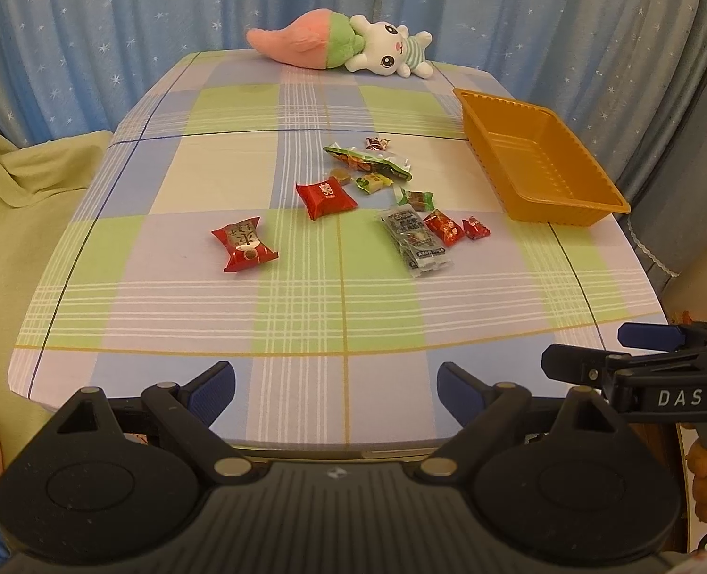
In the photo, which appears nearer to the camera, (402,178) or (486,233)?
(486,233)

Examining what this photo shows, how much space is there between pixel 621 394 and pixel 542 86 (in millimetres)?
1147

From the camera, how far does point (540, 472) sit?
54 mm

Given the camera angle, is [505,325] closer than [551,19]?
Yes

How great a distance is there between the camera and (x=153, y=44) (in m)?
0.67

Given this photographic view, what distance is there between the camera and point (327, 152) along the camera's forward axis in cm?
45.3

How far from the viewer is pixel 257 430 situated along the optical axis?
0.806ft

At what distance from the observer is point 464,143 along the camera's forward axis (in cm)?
51.5

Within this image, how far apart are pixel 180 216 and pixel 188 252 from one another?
0.06 metres

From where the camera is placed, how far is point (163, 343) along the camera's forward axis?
0.896ft

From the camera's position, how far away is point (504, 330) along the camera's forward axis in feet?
1.06

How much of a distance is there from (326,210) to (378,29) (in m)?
0.48

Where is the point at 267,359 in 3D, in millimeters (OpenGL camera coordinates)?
(-70, -60, -281)

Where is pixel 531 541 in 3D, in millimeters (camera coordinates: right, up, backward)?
(28, -40, -39)

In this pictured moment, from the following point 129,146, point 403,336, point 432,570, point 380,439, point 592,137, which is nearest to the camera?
point 432,570

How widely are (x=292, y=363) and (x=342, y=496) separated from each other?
0.23 meters

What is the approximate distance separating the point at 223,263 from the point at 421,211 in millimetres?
230

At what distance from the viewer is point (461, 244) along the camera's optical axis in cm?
38.1

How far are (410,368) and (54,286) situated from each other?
381 millimetres

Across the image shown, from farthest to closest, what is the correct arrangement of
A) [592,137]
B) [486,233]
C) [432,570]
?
[592,137] > [486,233] > [432,570]

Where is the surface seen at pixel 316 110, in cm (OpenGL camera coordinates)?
(-5.7, 28.4, -51.7)

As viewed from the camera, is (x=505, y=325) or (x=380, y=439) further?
(x=505, y=325)

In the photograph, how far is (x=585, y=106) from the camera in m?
0.96
